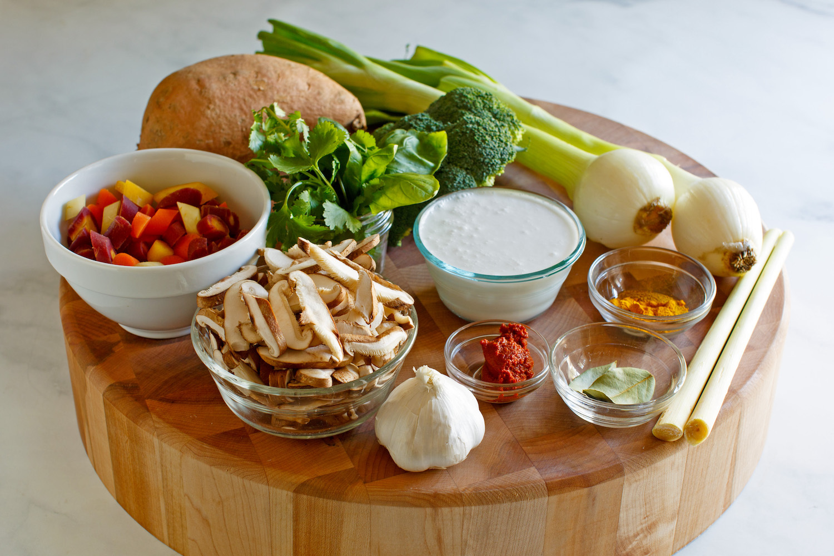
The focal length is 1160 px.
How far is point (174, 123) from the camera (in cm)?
80.8
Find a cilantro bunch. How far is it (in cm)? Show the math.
Position in the image: (337, 174)
Endpoints: (250, 168), (438, 166)
Span in pixels = sqrt((438 - 250)**2 + (168 - 166)**2) = 188 px
Physical span ~ 11.8 cm
Distance from the camera = focal length * physical span / span in pixels = 1160 * 11.8 / 188 = 72.8 cm
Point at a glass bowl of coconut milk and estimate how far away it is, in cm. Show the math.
Position in the image: (499, 252)
Endpoints: (417, 247), (579, 255)
Span in pixels = sqrt((579 - 417)**2 + (255 - 247)**2) = 162 px
Physical span ~ 10.2 cm
Distance from the camera = focal length * physical span / span in pixels = 1160 * 10.2 / 162 = 73.0 cm
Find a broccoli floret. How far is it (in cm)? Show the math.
Position in the image: (466, 148)
Endpoints: (388, 240), (498, 100)
Span in pixels = sqrt((498 - 388)**2 + (240 - 100)**2) = 178 px
Physical span ~ 12.5 cm
Distance from the camera = focal length * physical span / span in pixels = 1160 * 12.5 / 178 = 81.5 cm
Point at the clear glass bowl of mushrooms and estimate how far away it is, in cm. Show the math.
Position in the image: (304, 339)
Endpoints: (198, 352), (416, 326)
Span in pixels = sqrt((416 - 198)**2 + (352 - 326)**2) = 220 px
Physical span ~ 12.0 cm
Distance from the camera = focal length * physical span / span in pixels = 1160 * 12.0 / 220 = 63.3 cm
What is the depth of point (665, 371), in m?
0.689
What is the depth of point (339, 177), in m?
0.738
